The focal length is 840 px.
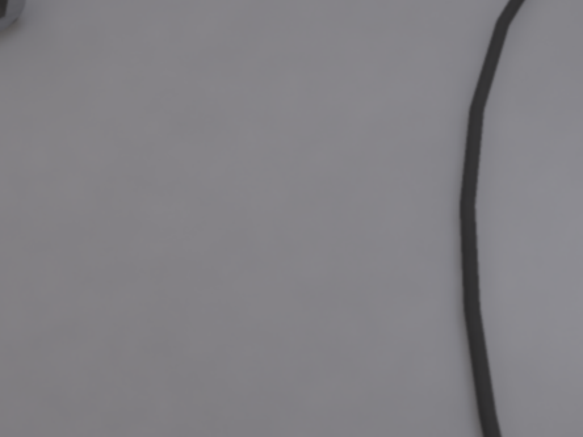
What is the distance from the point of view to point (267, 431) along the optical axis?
0.19m

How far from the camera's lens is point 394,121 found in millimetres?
231

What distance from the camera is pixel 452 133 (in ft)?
0.75

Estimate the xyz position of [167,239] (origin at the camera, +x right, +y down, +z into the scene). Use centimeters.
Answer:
(-3.2, 0.5, 21.9)

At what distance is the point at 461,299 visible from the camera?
0.675 feet

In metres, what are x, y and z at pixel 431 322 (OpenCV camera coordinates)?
(0.034, 0.025, 0.204)

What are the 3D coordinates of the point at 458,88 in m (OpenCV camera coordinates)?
(0.047, -0.036, 0.235)

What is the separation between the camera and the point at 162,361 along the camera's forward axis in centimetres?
20.4

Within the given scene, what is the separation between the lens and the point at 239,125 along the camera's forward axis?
234mm

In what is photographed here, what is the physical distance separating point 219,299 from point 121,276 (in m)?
0.03

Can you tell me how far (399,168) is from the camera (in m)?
0.22

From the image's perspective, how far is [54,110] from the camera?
0.24 m

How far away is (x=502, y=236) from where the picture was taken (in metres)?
0.21

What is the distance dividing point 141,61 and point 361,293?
9.7 cm

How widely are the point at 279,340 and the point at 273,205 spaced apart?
0.04 m
